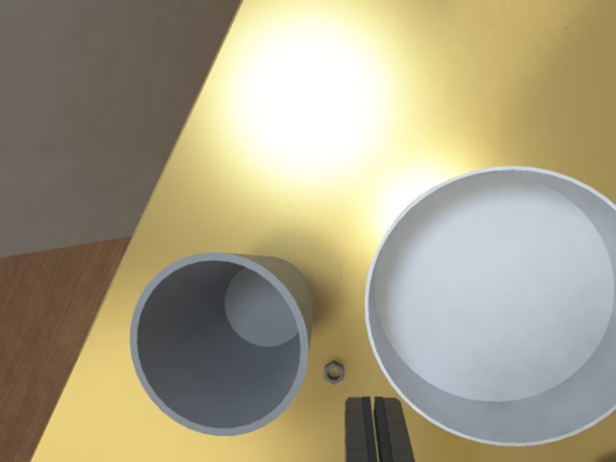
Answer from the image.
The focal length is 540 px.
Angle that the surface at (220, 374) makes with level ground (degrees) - 82°
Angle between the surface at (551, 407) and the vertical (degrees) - 1°
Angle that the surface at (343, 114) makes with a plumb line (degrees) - 90°
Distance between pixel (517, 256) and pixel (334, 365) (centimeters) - 10.2 cm
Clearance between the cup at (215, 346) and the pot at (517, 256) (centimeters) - 2.3 cm
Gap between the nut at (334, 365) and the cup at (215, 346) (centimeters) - 1.8 cm
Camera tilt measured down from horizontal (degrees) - 79°
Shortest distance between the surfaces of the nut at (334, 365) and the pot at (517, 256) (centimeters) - 2.6 cm
